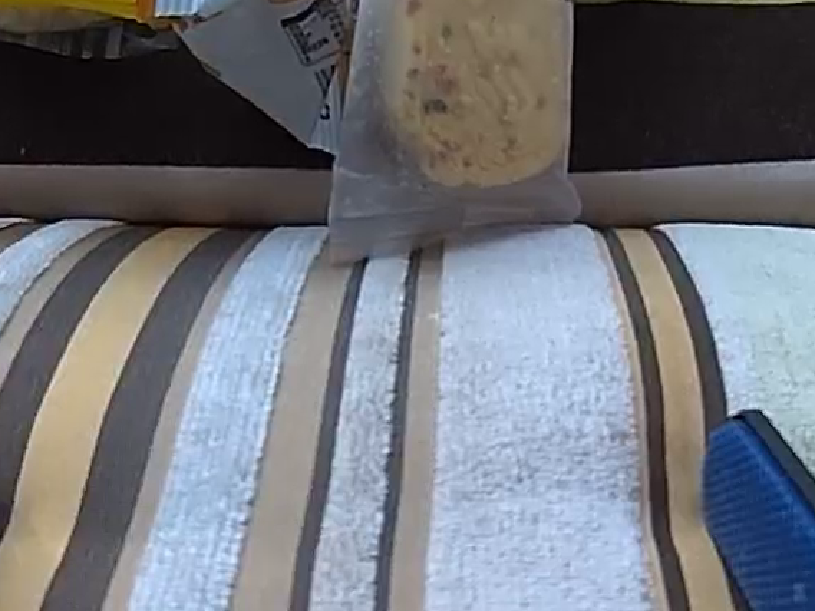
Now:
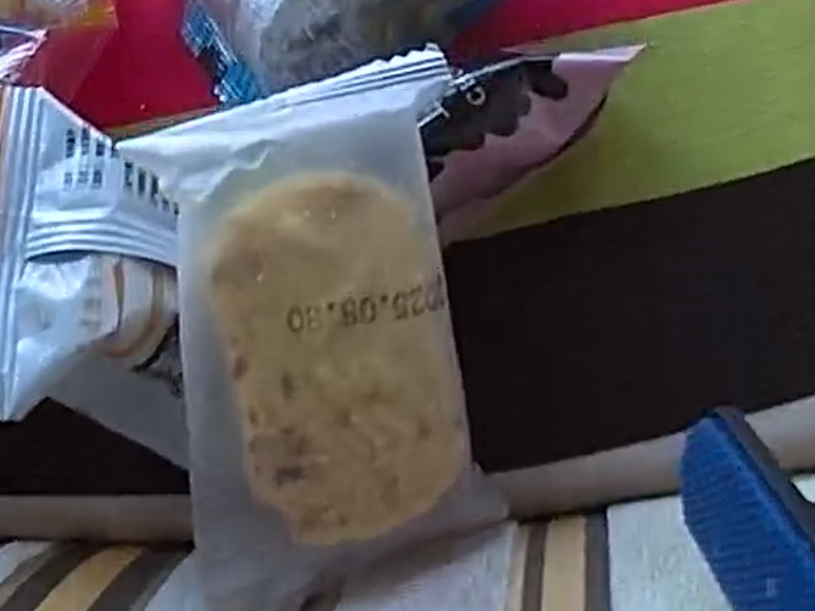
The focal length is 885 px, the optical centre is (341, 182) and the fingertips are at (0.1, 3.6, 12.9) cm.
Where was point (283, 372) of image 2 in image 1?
[446, 18]
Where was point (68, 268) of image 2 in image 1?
out of view
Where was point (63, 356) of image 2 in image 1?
out of view
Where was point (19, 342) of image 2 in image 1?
out of view
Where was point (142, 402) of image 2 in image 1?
[275, 62]
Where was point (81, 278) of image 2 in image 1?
out of view
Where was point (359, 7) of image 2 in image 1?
out of view
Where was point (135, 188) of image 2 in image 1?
out of view
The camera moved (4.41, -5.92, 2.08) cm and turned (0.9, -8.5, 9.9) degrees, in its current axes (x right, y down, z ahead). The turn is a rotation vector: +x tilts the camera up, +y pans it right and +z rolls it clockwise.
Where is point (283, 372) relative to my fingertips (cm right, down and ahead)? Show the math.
Same point in image 1: (446, 18)
Lens distortion: small
Corrected for the turn = (446, 18) rotated by (-0.9, 8.5, -9.9) degrees = (552, 1)
Parallax in y = 1 − 372 = -371 px
Pixels from centre = 1 − 182 = -181 px
Depth = (focal length × move down − pixels from centre × move ahead) ÷ parallax = (885 × (-5.92) − (-181) × 2.08) ÷ (-371) = (-5239.2 − (-376.48)) ÷ (-371) = -4862.72 ÷ (-371) = 13.1 cm
Right of the camera = (x − centre x) × depth ÷ focal length = (283 − 341) × 13.1 ÷ 885 = -0.9 cm
Down from the camera = (y − centre y) × depth ÷ focal length = (372 − 182) × 13.1 ÷ 885 = 2.8 cm
Offset = (right, down, depth) − fingertips = (-0.9, 2.8, 13.1) − (0.1, 3.6, 12.9) = (-1.0, -0.8, 0.2) cm
Between the fingers? yes
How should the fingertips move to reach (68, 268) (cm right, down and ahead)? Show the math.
Same point in image 1: out of view, so can't triangulate
Depth by eye ≈ 14.1 cm
Right of the camera ≈ -4.5 cm
Down from the camera ≈ 1.4 cm
Offset = (right, down, depth) − fingertips = (-4.5, 1.4, 14.1) − (0.1, 3.6, 12.9) = (-4.6, -2.2, 1.2) cm
Between the fingers? no
